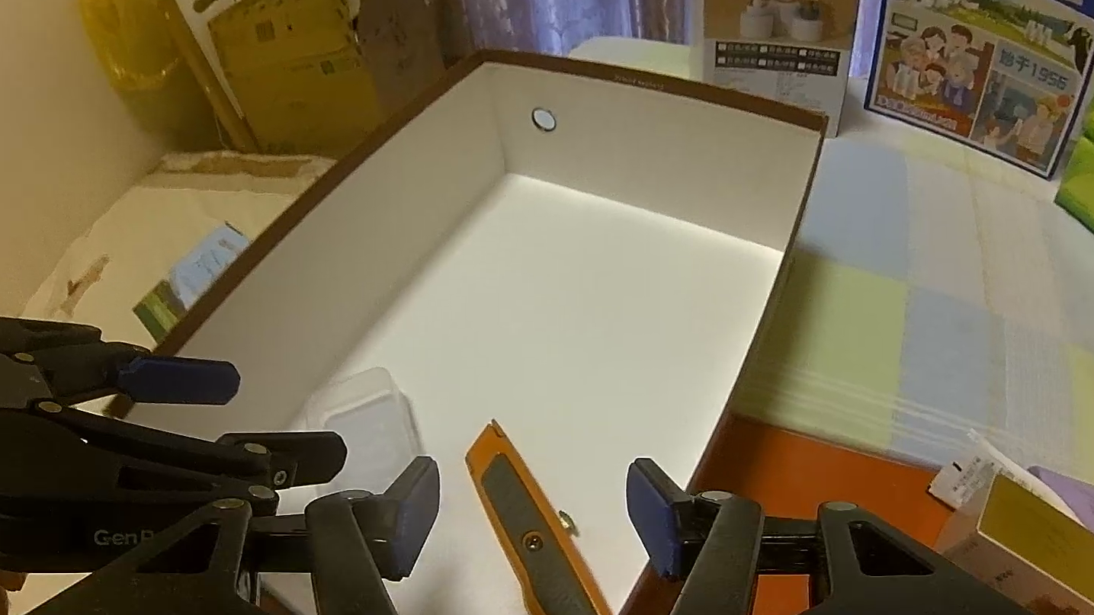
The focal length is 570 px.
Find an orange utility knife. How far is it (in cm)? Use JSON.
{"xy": [562, 592], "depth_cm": 24.1}
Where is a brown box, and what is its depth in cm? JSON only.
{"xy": [320, 59], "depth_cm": 94.6}
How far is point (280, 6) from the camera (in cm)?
88.2
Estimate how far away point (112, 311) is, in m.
0.912
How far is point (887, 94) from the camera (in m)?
0.449
